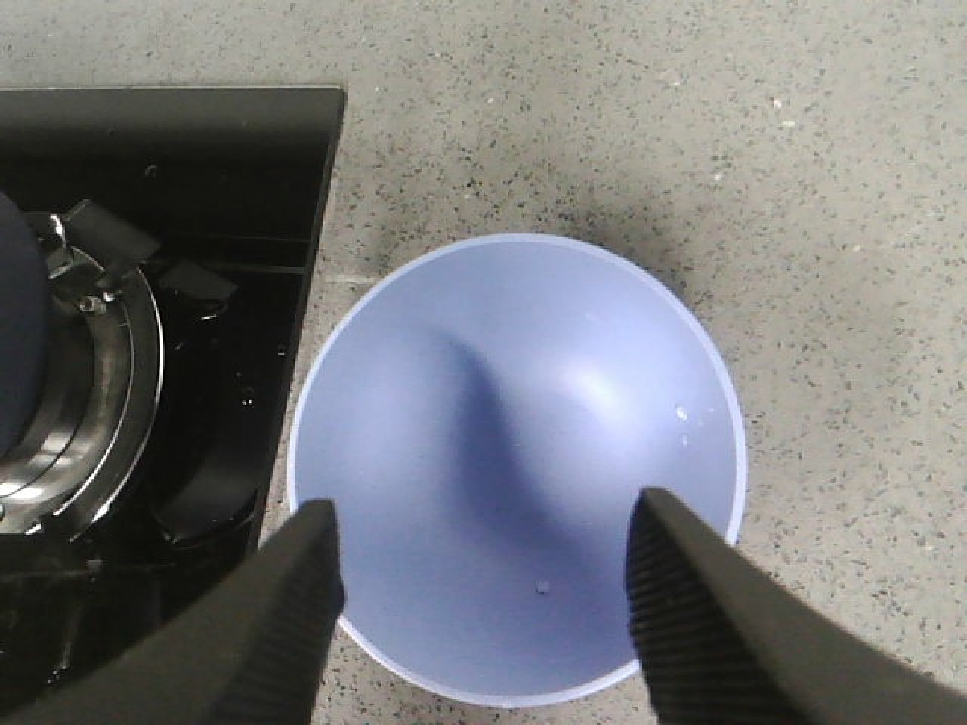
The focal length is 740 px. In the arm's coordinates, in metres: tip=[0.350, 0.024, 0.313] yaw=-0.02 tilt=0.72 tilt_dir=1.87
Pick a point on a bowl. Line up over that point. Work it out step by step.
Bowl: at (519, 381)
Where the gripper would land: (610, 566)
Gap right in the picture ≈ -0.033 m
Gap up in the picture ≈ 0.073 m
Picture right, in the arm's axes = (cos(yaw), sin(yaw)) = (cos(-0.02), sin(-0.02)) = (1.000, -0.020)
Picture up, in the arm's axes = (-sin(yaw), cos(yaw)) = (0.020, 1.000)
Move = gap right * picture right + gap up * picture up = -0.033 * (1.000, -0.020) + 0.073 * (0.020, 1.000) = (-0.032, 0.074) m
Target = tip + move = (0.350, 0.024) + (-0.032, 0.074) = (0.318, 0.098) m
Length of the move = sqrt((-0.032)^2 + 0.074^2) = 0.081 m
Lined up before the move (within 0.02 m)? 0.081 >= 0.02, so no
